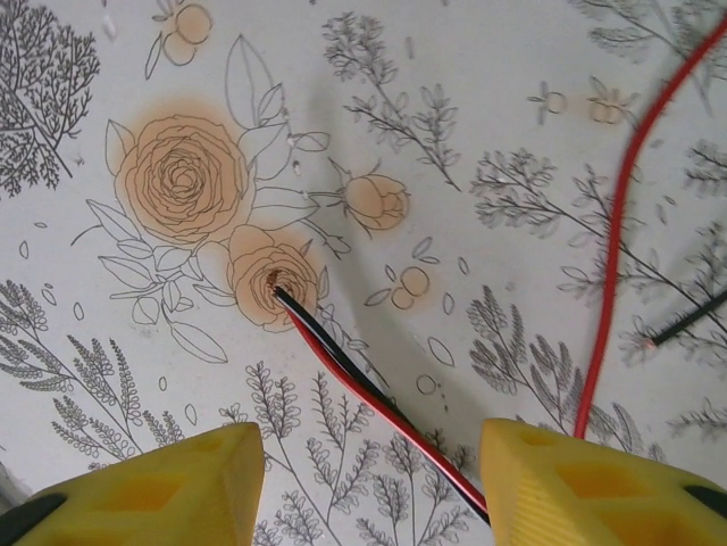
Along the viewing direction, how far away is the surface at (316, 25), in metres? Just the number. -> 0.124
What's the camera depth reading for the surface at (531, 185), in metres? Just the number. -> 0.127
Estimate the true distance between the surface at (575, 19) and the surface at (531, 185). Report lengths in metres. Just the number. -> 0.046
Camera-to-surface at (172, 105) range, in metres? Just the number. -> 0.129
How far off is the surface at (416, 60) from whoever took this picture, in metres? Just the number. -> 0.124
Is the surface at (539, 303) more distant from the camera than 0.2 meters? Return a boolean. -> False
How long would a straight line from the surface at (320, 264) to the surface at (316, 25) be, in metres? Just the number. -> 0.068
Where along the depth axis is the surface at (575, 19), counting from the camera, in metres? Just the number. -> 0.121
